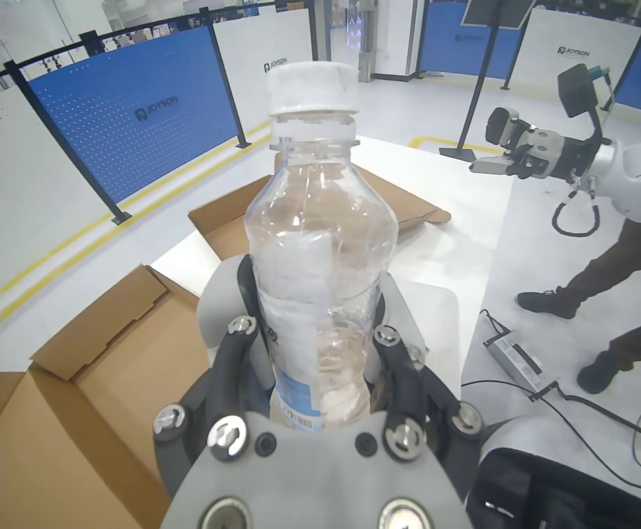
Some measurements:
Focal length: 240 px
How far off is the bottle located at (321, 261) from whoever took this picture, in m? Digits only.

0.089

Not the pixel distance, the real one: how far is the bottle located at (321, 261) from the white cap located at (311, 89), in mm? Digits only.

58

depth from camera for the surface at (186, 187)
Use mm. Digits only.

2186

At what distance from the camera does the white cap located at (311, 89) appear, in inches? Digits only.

3.0

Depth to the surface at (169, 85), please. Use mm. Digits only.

1866

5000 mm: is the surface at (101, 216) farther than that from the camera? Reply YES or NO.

NO.

